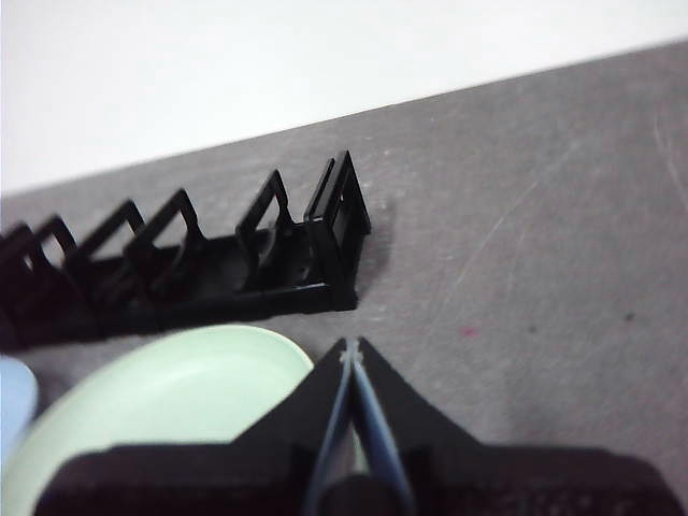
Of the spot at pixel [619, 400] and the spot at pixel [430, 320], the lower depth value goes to the spot at pixel [619, 400].
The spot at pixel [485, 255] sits 14.6 in from the camera.
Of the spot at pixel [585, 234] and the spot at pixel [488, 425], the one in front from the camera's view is the spot at pixel [488, 425].
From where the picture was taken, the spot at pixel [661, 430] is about 8.8 in away.
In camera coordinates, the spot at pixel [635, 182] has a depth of 15.6 in.
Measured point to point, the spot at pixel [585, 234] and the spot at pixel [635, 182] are 3.3 in apart.
